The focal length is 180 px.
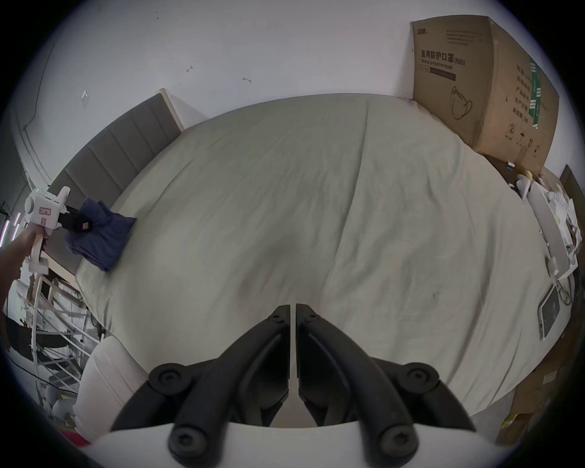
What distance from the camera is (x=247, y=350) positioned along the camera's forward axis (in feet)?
0.20

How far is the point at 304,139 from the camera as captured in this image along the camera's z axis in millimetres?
403

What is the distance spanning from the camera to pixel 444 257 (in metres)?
0.18

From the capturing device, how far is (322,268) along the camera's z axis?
8.05 inches

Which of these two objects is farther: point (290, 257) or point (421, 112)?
point (421, 112)

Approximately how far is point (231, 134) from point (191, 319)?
60.0cm

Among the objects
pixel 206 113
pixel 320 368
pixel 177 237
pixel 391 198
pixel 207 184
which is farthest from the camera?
pixel 206 113

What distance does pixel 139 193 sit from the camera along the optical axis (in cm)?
48.6

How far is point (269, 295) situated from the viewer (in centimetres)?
19.7

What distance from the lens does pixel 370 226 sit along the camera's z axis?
225 millimetres

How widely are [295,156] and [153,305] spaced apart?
398 millimetres

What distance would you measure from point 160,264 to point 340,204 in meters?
0.33

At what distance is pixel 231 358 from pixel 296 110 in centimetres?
76.0

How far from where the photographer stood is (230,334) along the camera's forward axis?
17.6cm

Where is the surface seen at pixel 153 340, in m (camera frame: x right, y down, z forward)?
(-0.212, 0.163, 0.177)

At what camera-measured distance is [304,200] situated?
0.898 ft

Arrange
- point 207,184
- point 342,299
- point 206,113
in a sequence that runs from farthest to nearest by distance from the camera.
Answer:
point 206,113, point 207,184, point 342,299

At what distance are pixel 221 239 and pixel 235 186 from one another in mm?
129

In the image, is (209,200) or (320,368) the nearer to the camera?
(320,368)

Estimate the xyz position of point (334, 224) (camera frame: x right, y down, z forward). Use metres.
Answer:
(0.058, -0.013, 0.237)

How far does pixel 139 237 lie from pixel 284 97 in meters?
0.97

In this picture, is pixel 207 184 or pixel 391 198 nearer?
pixel 391 198

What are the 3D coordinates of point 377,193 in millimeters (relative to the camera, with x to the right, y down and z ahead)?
(137, -66, 256)
